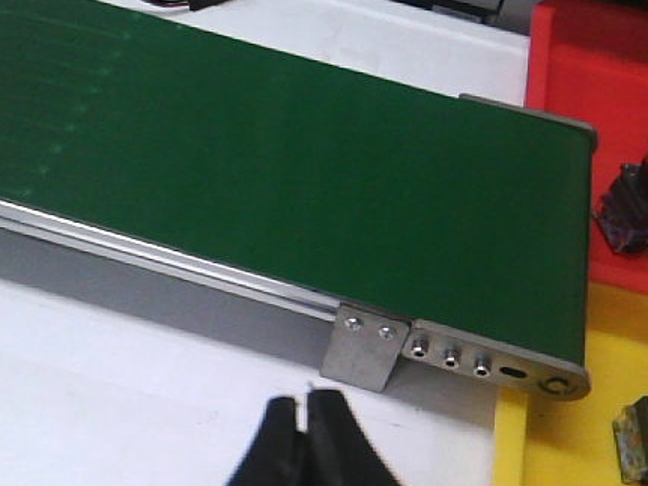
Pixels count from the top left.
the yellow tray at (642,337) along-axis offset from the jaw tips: 0.268m.
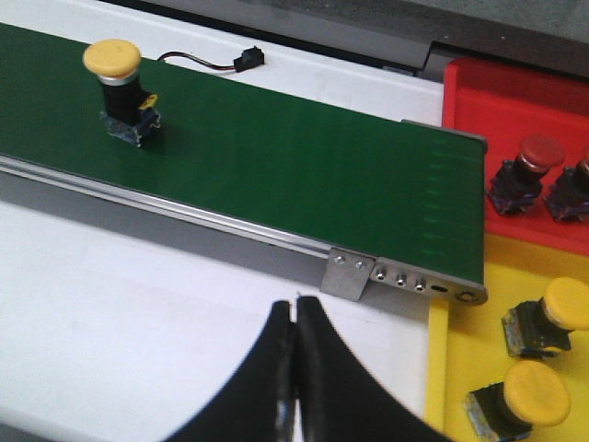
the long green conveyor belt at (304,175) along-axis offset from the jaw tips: 0.256m.
